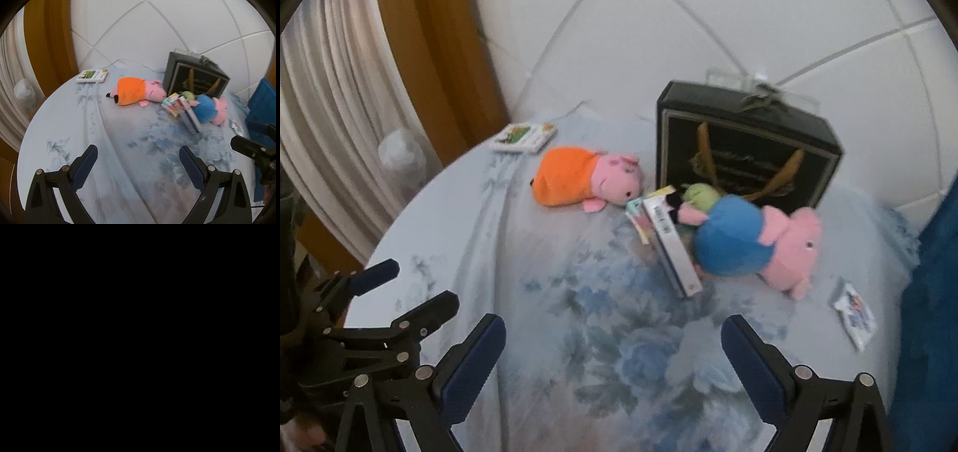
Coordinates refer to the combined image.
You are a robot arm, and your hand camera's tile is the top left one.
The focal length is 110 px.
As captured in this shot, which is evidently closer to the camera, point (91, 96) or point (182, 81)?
point (182, 81)

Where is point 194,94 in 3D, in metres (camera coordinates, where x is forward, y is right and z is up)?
(0.405, 0.246, 0.096)

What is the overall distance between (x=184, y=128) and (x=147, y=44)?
1.511 ft

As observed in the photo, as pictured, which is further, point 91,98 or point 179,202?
point 91,98

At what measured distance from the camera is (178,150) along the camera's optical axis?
0.954 feet

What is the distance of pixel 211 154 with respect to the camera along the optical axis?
278mm

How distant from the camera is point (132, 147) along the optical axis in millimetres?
292

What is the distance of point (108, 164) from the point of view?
0.254 m

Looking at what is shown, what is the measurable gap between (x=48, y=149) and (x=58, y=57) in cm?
54.3

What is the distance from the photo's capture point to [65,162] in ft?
0.780

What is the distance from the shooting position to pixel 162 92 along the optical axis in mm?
362

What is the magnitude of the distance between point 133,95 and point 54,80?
1.976ft

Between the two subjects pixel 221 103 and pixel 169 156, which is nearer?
pixel 169 156

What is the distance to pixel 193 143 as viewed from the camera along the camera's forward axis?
1.009 feet

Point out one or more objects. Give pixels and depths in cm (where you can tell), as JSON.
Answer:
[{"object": "blue crate", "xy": [262, 110]}, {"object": "white picture card box", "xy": [93, 75], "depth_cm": 47.5}, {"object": "orange dress", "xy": [136, 91], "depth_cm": 36.0}, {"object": "small printed packet", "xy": [237, 126]}, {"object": "dark gift bag", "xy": [195, 77], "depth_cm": 34.5}]

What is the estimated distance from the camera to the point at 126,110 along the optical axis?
14.83 inches

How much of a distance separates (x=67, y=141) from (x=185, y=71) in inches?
18.58

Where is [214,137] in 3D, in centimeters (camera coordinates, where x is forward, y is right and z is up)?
(32.3, 29.3, -7.9)
